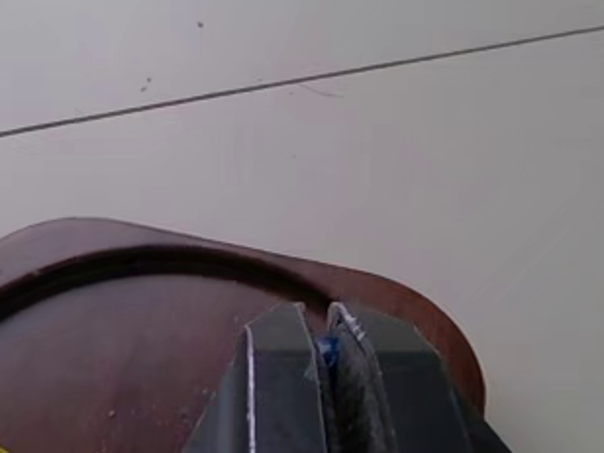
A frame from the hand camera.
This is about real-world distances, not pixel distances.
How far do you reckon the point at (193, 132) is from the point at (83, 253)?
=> ~2.4 inches.
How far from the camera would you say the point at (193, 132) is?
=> ~7.9 inches.
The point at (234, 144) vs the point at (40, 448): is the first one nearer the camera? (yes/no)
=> No.
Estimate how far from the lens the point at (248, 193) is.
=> ~7.3 inches.
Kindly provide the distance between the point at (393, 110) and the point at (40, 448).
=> ~5.1 inches.
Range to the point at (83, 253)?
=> ~5.9 inches.
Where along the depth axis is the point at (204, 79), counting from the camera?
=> ~8.6 inches.
